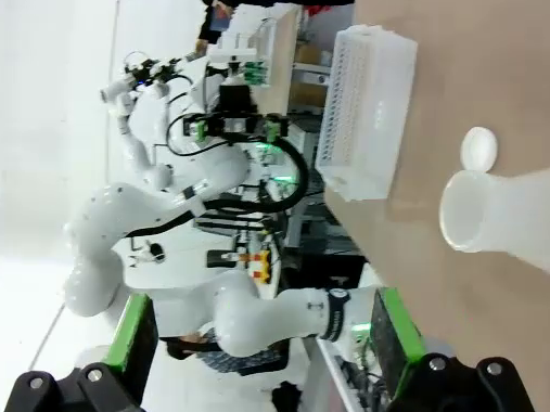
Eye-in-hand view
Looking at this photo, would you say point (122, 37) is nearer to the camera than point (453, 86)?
no
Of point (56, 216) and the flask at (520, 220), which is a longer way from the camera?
Of point (56, 216) and the flask at (520, 220), the one sitting further away is point (56, 216).
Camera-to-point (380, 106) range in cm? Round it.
The range from the camera to point (380, 106) is 59 centimetres.
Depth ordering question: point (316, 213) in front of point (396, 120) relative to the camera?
no
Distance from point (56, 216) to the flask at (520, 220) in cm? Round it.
The distance separating the flask at (520, 220) and point (56, 216) is roughly 462 centimetres.
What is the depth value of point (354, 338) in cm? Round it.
From where the picture was taken, point (354, 338) is about 83 centimetres away.
